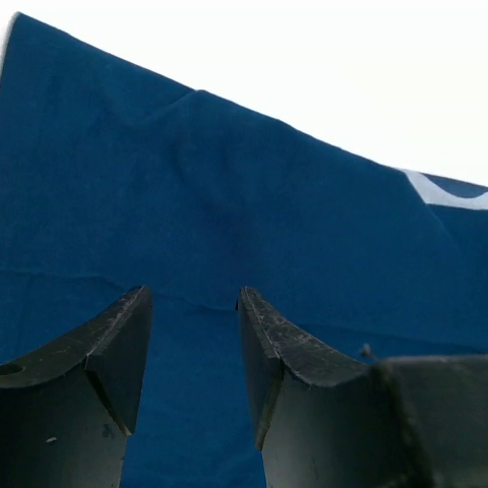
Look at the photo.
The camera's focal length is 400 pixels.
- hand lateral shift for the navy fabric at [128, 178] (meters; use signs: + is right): -0.041
